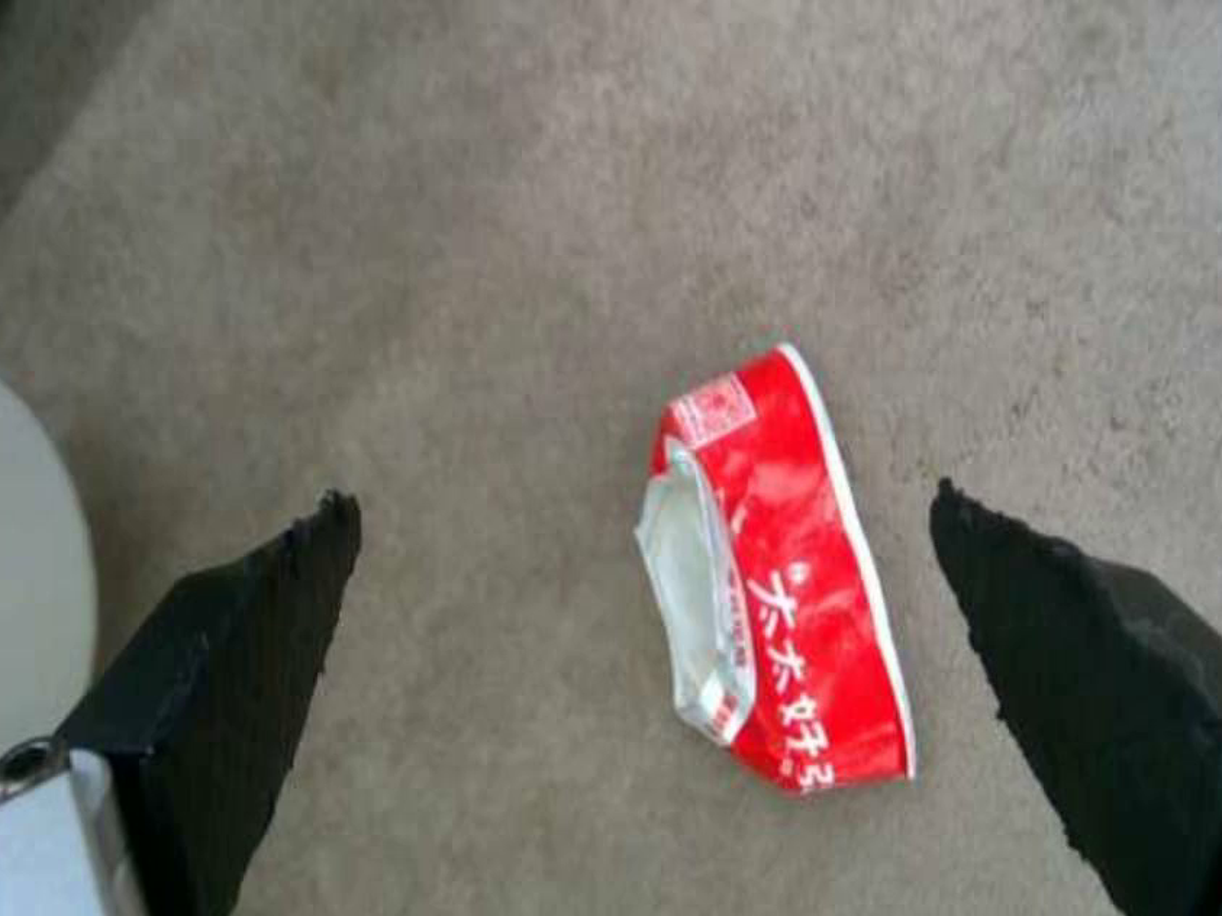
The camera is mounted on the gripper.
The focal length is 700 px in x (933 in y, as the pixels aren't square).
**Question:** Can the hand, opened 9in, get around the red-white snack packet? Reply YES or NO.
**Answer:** YES

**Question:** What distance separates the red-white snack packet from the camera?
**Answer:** 13.1in

